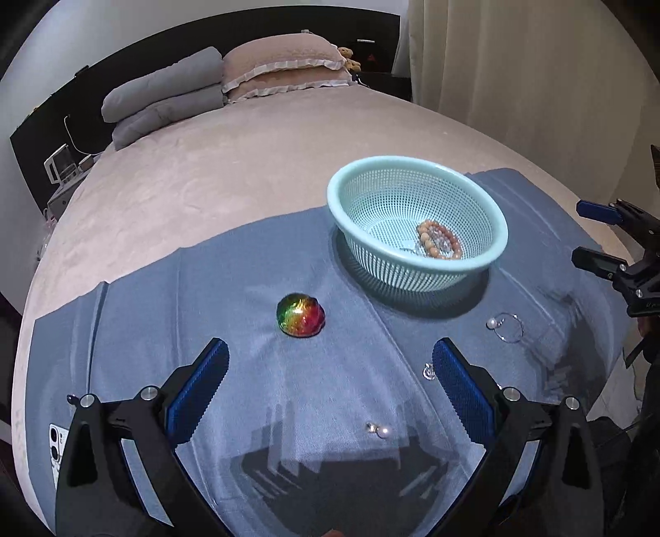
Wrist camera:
[INFO] the iridescent dome camera distance (centimeters): 23
[INFO] width (the iridescent dome) (centimeters): 5
[INFO] depth order the pearl earring vs the blue cloth - farther: blue cloth
